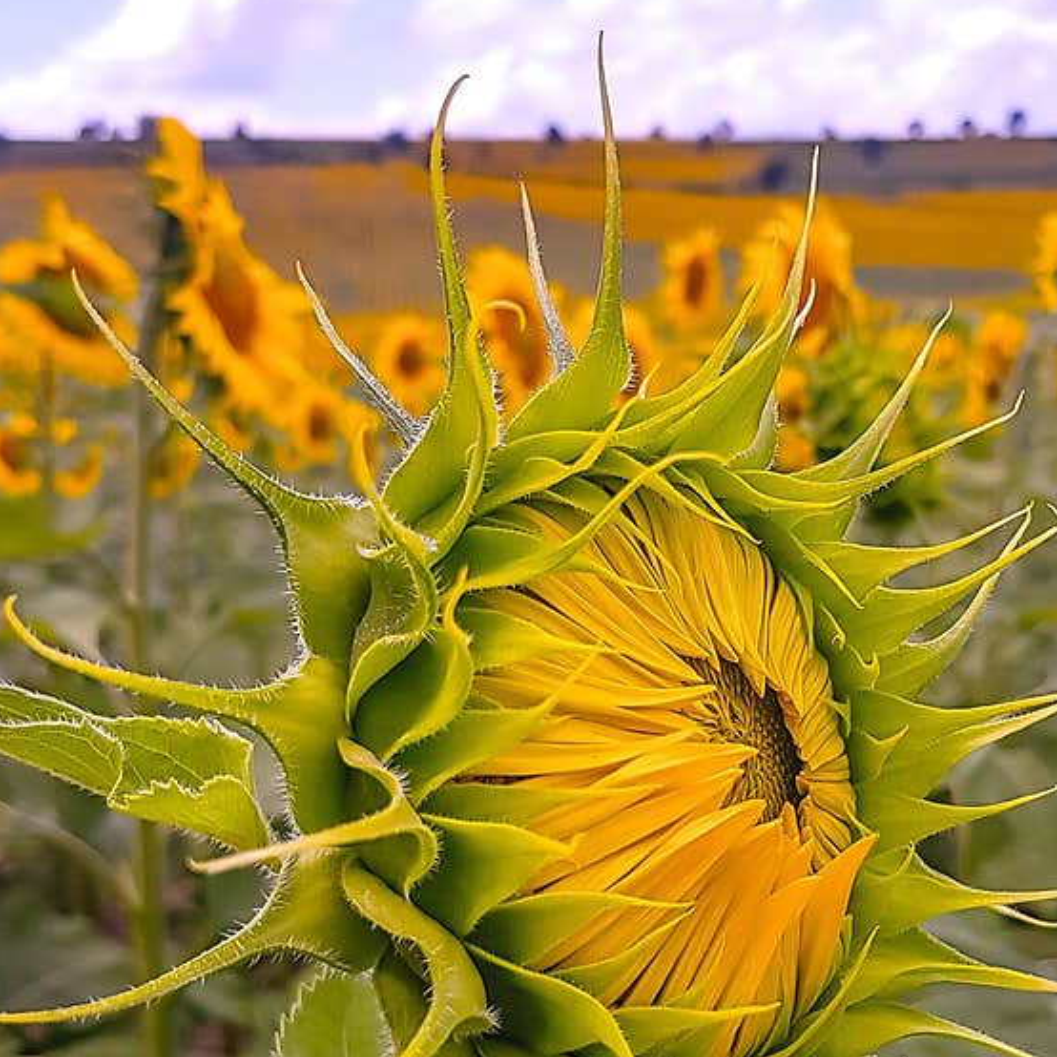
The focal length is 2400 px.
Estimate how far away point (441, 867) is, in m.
0.432
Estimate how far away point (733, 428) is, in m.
0.466
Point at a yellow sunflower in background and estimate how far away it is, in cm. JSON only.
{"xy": [237, 311], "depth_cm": 107.9}
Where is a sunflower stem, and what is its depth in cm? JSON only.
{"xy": [149, 832], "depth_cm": 92.9}
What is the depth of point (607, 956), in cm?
43.4
